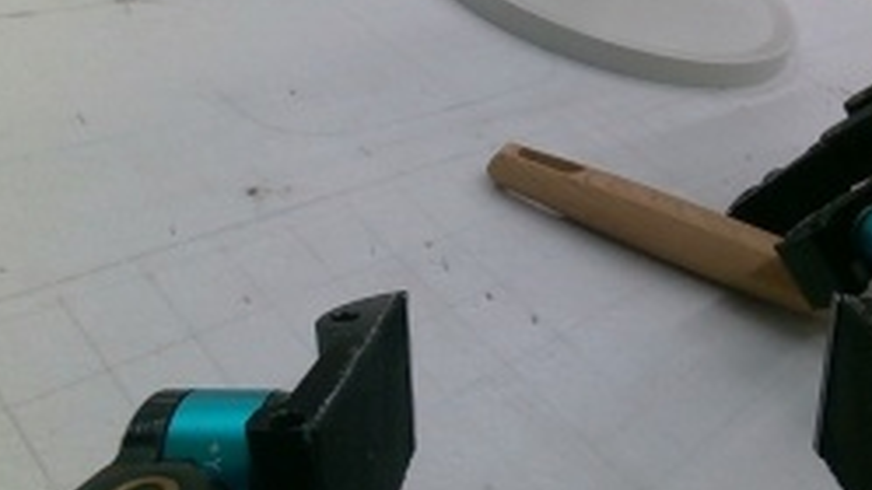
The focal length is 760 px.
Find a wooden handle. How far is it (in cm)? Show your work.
Pixel: (635, 215)
Opposite edges: (645, 250), (667, 195)
Span in pixels = sqrt((667 - 645)^2 + (250 - 195)^2) = 59 px
Physical span ≈ 1.9 cm
Depth = focal length * physical span / span in pixels = 760 * 1.9 / 59 = 24.5 cm
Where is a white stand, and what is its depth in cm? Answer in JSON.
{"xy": [632, 1], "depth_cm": 37.6}
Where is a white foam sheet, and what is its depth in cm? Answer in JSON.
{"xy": [162, 106], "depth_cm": 23.8}
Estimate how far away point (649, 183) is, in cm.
28.1
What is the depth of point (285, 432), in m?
0.073
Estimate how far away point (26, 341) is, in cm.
16.7
